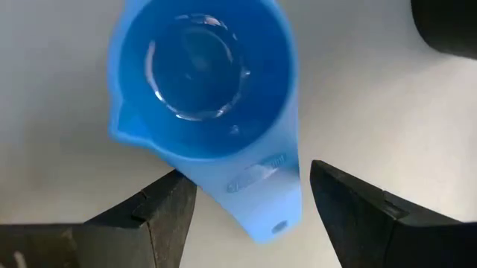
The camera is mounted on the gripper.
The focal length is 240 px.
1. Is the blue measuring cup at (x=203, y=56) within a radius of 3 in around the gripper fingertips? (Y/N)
Y.
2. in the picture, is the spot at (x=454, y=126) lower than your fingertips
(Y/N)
N.
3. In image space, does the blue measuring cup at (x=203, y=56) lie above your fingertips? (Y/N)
Y.
